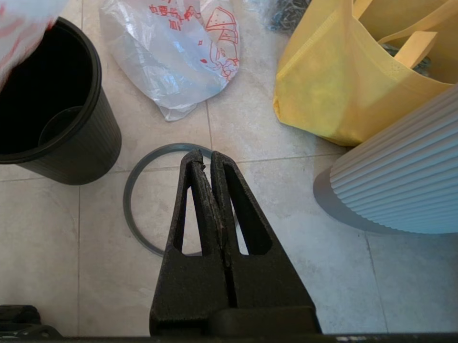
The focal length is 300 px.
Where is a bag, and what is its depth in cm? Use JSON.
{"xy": [172, 37], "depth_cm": 58.1}
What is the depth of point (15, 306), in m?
0.547
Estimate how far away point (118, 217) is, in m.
0.640
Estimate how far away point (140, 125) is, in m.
0.685
